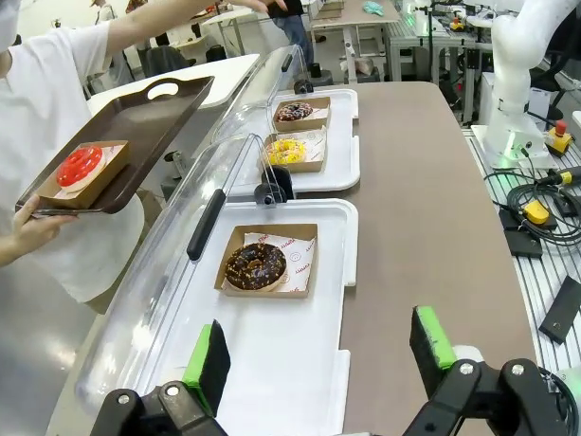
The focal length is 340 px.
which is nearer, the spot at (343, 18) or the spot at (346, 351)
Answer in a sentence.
Between the spot at (346, 351) and the spot at (343, 18), the nearer to the camera turns out to be the spot at (346, 351).
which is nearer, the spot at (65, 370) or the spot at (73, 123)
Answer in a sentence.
Between the spot at (73, 123) and the spot at (65, 370), the nearer to the camera turns out to be the spot at (73, 123).
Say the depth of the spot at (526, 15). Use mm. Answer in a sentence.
From where the picture was taken, the spot at (526, 15) is about 558 mm away.
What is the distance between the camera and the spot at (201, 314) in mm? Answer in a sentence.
Judging by eye, the spot at (201, 314) is 491 mm from the camera.
